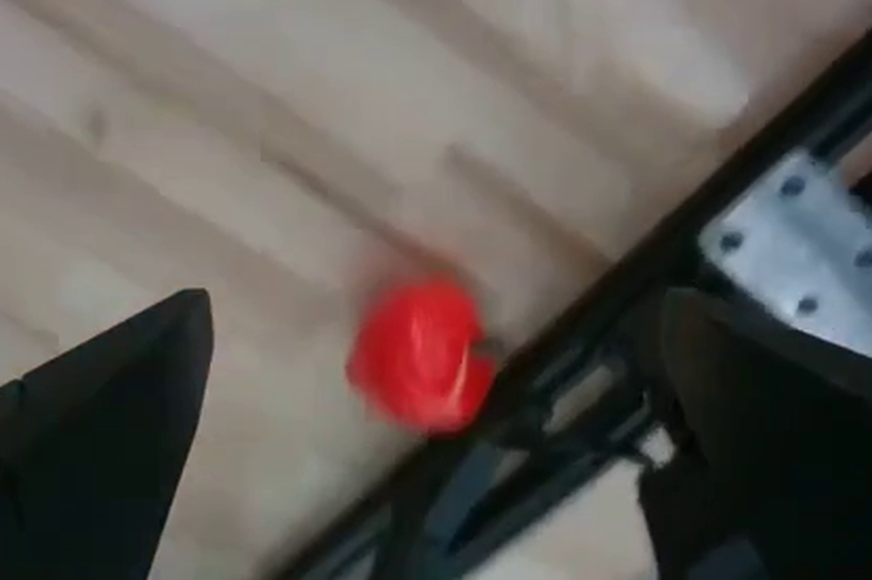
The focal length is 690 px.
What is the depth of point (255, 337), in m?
0.31
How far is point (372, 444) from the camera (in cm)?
34.2
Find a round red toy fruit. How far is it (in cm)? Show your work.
Location: (421, 373)
Edge pixels: (392, 417), (463, 290)
Span in pixels = √((463 - 392)² + (417 - 290)²) = 145 px
Real span ≈ 5.9 cm
Distance from the camera = focal length · real span / span in pixels = 690 · 5.9 / 145 = 28.1 cm
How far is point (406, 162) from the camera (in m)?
0.27
